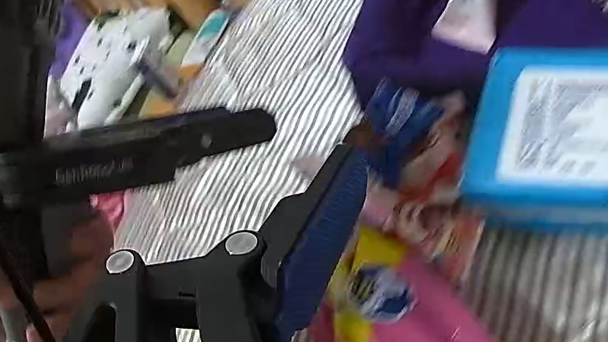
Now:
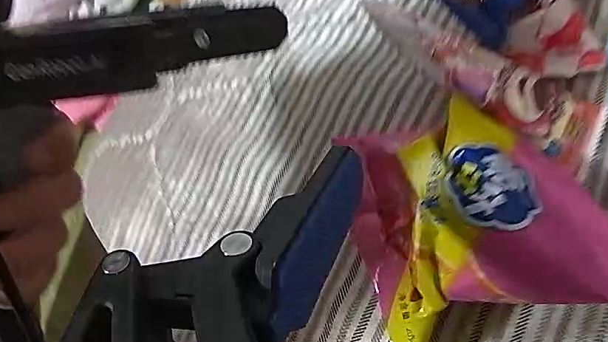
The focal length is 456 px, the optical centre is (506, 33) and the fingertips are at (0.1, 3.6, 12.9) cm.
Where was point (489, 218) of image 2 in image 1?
[373, 317]
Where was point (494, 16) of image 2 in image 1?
[391, 162]
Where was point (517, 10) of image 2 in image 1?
[407, 155]
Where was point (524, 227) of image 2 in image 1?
[395, 322]
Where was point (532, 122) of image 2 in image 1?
[420, 242]
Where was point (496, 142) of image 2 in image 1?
[389, 261]
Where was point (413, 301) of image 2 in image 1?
out of view
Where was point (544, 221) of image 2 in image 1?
[414, 316]
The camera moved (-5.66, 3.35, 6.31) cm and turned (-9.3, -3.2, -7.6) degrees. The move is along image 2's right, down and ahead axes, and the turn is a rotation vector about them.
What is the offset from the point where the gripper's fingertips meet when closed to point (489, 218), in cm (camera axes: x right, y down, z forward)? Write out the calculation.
In image 1: (373, 317)
Lens distortion: too large to triangulate
Estimated depth ≈ 12.6 cm
Right of the camera ≈ -0.5 cm
Down from the camera ≈ 5.4 cm
From the fingertips = (right, down, depth) - fingertips = (-0.5, 5.4, 12.6) - (0.1, 3.6, 12.9) = (-0.6, 1.8, -0.3) cm
If I closed now, would that point be between the fingertips? maybe
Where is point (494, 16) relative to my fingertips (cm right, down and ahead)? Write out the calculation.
In image 1: (391, 162)
Lens distortion: too large to triangulate
Estimated depth ≈ 21.3 cm
Right of the camera = (x - centre x) * depth / focal length = (494 - 506) * 21.3 / 456 = -0.6 cm
Down from the camera = (y - centre y) * depth / focal length = (16 - 33) * 21.3 / 456 = -0.8 cm
From the fingertips = (right, down, depth) - fingertips = (-0.6, -0.8, 21.3) - (0.1, 3.6, 12.9) = (-0.7, -4.4, 8.4) cm
If I closed now, would that point be between the fingertips? no
